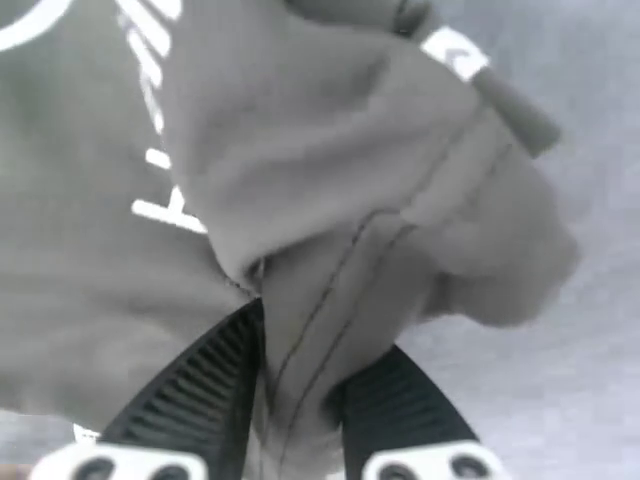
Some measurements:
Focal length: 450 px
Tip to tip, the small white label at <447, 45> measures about 0.5 inches.
